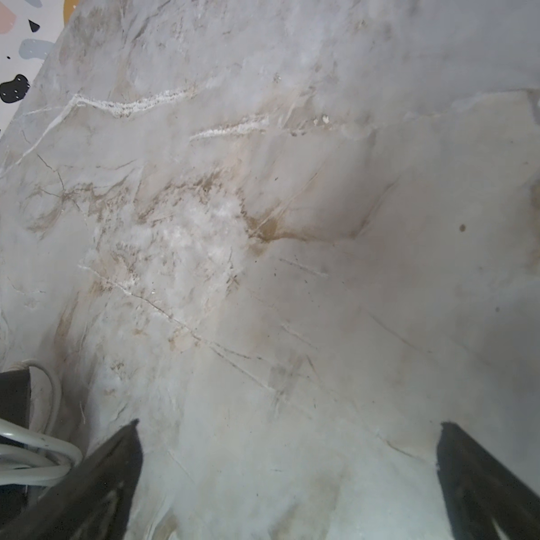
1. Tell me the distance from the camera to the strip @ (0,397). Use mm.
217
2. The strip @ (0,397) is on the left or the right of the end effector?
left
